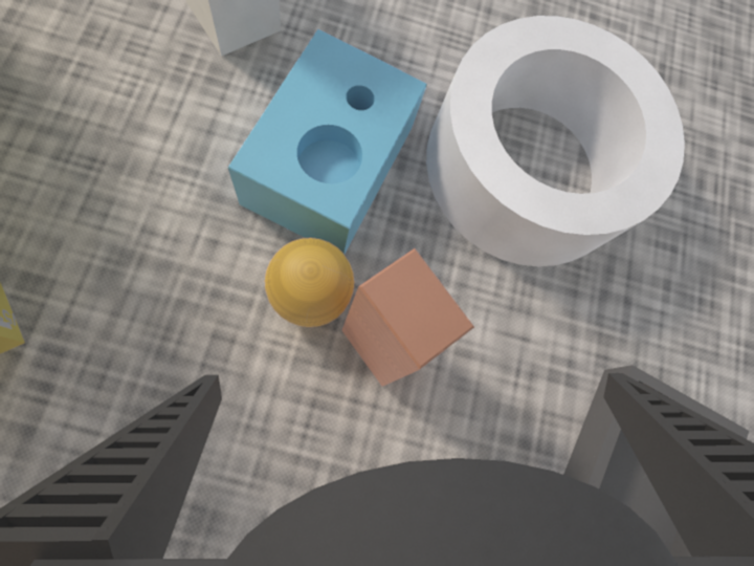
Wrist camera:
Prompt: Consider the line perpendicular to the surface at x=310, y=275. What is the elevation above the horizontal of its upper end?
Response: Approx. 83 degrees.

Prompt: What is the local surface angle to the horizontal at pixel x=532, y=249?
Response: Approx. 90 degrees.

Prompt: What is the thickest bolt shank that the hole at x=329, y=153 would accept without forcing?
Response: Approx. 29 mm.

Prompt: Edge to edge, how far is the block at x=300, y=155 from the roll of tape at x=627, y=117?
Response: Approx. 11 mm.

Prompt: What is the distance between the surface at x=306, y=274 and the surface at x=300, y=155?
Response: Approx. 63 mm.

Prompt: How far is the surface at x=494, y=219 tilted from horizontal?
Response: Approx. 90 degrees.

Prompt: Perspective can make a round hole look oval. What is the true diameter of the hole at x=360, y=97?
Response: Approx. 13 mm.

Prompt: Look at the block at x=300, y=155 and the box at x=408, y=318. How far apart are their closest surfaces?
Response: Approx. 30 mm.

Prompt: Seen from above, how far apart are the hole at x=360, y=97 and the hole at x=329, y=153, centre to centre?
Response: Approx. 32 mm.

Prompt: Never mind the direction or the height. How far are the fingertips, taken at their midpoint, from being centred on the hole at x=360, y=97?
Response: Approx. 135 mm.

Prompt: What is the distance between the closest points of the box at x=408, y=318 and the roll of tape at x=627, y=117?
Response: Approx. 58 mm.

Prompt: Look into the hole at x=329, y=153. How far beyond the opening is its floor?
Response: Approx. 13 mm.

